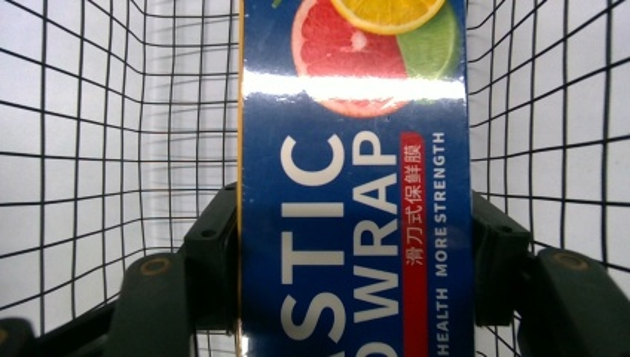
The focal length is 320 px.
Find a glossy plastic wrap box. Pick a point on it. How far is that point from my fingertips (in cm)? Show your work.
Where the fingertips would meet: at (339, 197), depth ≈ 11.2 cm
Glossy plastic wrap box: at (355, 191), depth ≈ 6.2 cm
Forward = object depth − fingertip depth = 6.2 − 11.2 = -5.0 cm
Right of the fingertips ≈ -0.1 cm
Down from the fingertips ≈ -0.4 cm
Total distance = √(forward² + right² + down²) = √((-5.0)² + (-0.1)² + (-0.4)²) = 5.0 cm
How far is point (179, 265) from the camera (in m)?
0.06
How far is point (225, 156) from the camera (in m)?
0.15
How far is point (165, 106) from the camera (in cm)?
15.3
